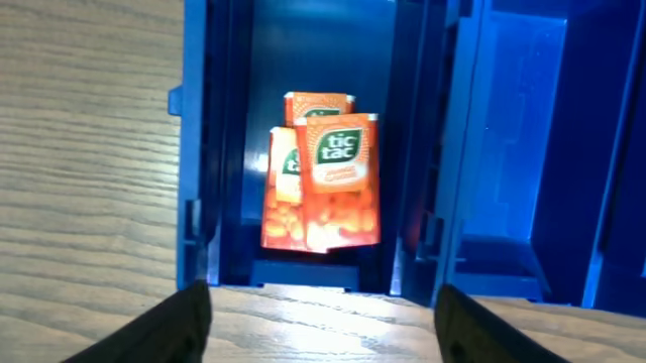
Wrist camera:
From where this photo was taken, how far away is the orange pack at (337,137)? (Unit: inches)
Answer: 6.3 inches
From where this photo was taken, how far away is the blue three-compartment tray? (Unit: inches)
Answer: 7.7 inches
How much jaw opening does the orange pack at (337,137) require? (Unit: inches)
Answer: 1.5 inches
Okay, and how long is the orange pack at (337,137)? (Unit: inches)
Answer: 2.5 inches
